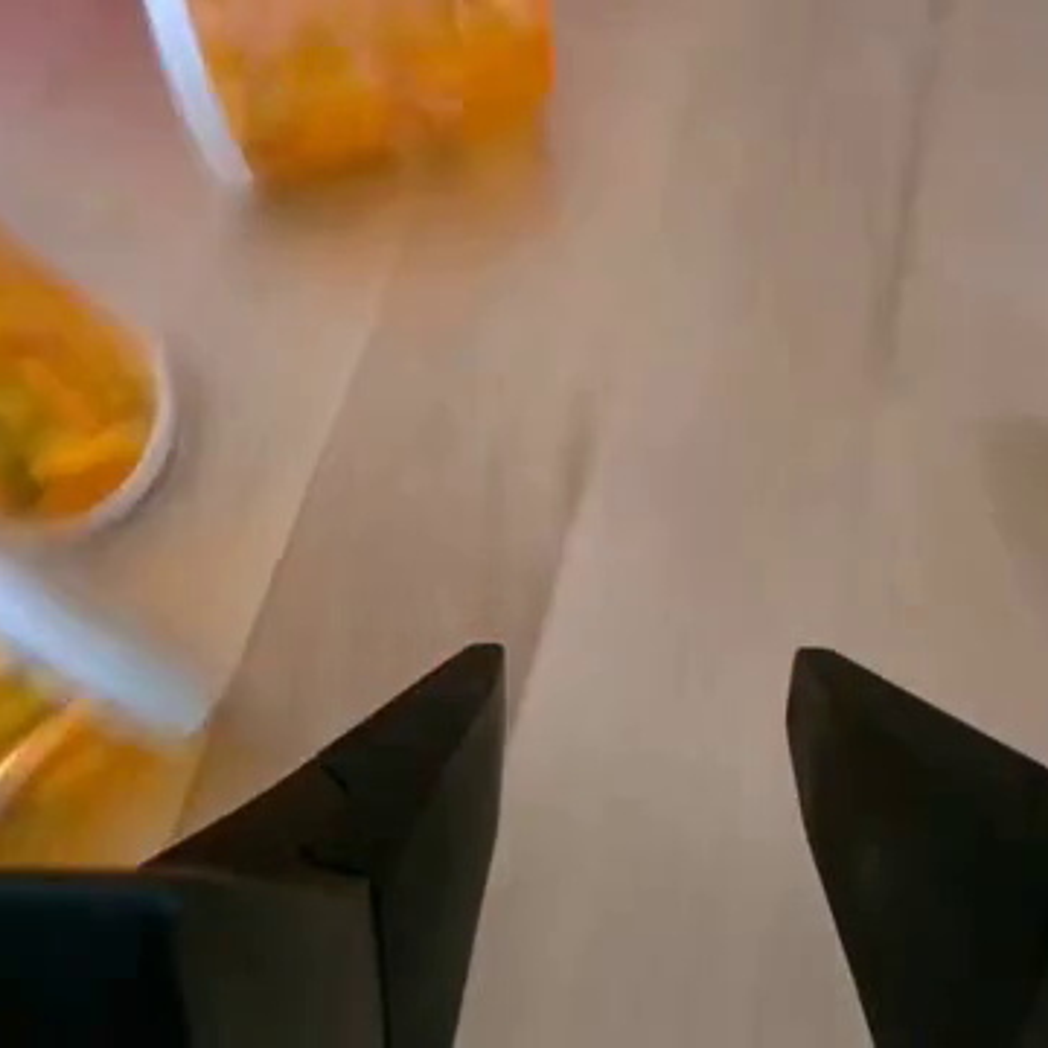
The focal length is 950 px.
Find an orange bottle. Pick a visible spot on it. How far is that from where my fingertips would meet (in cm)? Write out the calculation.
Where the fingertips would meet: pixel (651, 698), depth ~ 11.0 cm
Orange bottle: pixel (318, 82), depth ~ 17.1 cm
Ahead = object depth - fingertip depth = 17.1 - 11.0 = 6.1 cm
Right of the fingertips ~ -5.5 cm
Down from the fingertips ~ -10.1 cm
Distance = sqrt(ahead**2 + right**2 + down**2) = sqrt(6.1**2 + (-5.5)**2 + (-10.1)**2) = 13.0 cm
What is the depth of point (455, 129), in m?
0.195
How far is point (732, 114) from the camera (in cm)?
19.7
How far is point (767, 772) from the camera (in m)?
0.146
